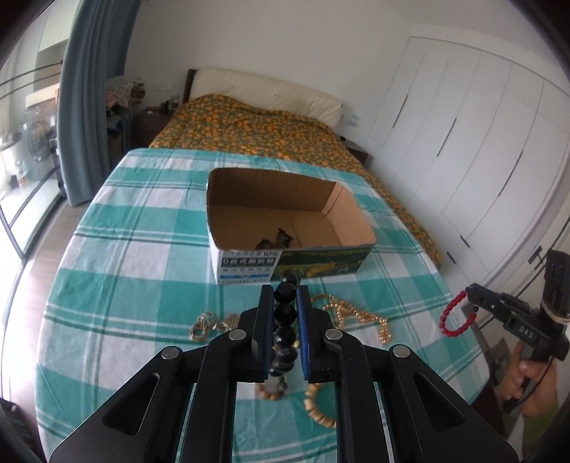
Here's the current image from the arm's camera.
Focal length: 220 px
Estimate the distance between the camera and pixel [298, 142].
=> The scene depth at pixel [298, 142] is 6.3 feet.
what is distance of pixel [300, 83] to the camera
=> The range from the camera to pixel [300, 83] is 6.7 feet.
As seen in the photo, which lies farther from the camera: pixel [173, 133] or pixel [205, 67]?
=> Of pixel [173, 133] and pixel [205, 67], the more distant from the viewpoint is pixel [205, 67].
